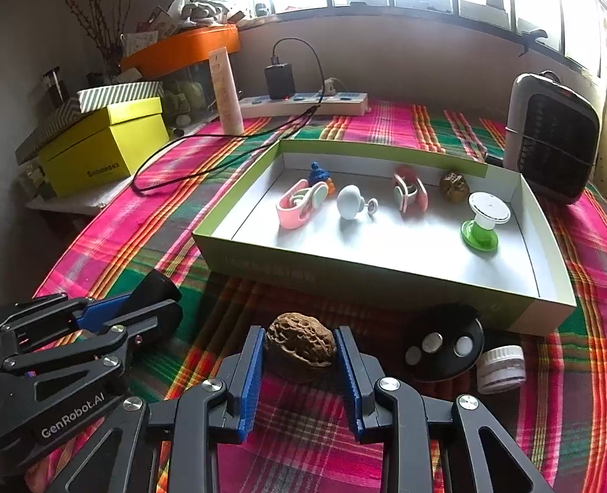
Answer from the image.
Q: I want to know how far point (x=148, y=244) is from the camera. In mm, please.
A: About 221 mm from the camera.
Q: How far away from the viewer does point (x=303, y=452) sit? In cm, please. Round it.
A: Around 10 cm.
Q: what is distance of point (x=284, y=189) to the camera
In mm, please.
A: I'd say 244 mm.
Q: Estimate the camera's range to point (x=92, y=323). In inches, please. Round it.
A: It's about 5 in away.
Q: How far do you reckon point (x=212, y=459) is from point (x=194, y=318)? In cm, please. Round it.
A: About 12 cm.
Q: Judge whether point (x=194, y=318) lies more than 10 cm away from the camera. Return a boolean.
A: True
